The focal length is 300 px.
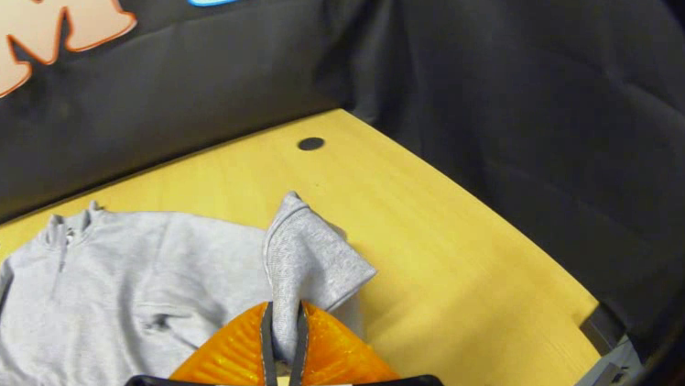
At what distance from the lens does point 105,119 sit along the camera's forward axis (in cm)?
30.7

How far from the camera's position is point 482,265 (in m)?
0.249

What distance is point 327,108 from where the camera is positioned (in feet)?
1.636

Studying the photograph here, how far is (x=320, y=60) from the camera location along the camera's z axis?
0.421m

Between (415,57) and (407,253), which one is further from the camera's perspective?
(415,57)

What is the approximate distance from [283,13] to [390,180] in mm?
311

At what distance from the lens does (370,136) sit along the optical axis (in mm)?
435

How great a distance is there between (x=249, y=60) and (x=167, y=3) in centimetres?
16.0

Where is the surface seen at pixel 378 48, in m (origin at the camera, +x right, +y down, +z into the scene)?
(0.074, -0.281, 0.451)

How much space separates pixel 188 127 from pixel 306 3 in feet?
0.943

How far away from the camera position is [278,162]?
1.294ft

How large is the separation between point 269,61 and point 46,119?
0.364m

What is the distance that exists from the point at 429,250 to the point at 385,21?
431mm

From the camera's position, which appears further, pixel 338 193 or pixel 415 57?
pixel 415 57

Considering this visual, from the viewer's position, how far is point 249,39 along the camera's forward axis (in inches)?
13.81

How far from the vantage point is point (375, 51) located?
17.81 inches

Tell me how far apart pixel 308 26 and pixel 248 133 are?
22.5 centimetres

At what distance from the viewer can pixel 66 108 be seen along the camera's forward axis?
0.852ft

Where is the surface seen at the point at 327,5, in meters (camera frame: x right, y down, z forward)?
(-0.008, -0.329, 0.369)

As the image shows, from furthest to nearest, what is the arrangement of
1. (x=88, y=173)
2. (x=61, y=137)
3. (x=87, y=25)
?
(x=88, y=173), (x=61, y=137), (x=87, y=25)

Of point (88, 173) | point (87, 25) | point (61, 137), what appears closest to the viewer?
point (87, 25)

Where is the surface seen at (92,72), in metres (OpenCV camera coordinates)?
(-0.332, -0.188, 0.258)

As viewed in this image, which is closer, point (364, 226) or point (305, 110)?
point (364, 226)
